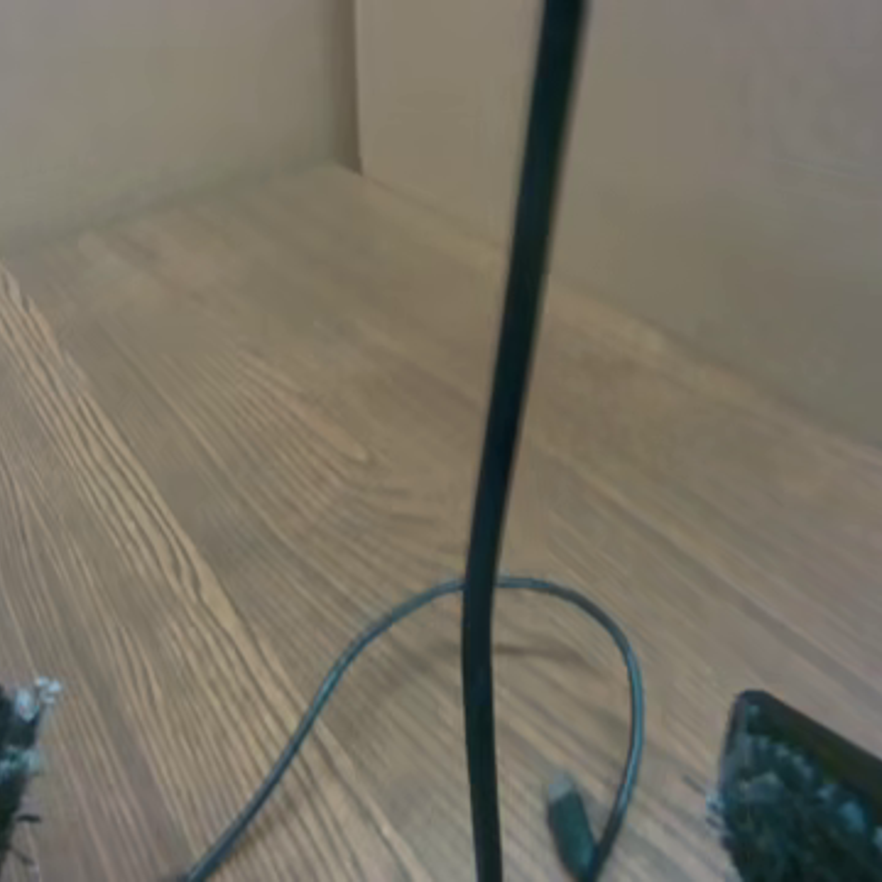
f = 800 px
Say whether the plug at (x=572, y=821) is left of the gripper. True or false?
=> False
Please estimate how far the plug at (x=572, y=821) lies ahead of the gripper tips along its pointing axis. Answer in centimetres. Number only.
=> 15.3
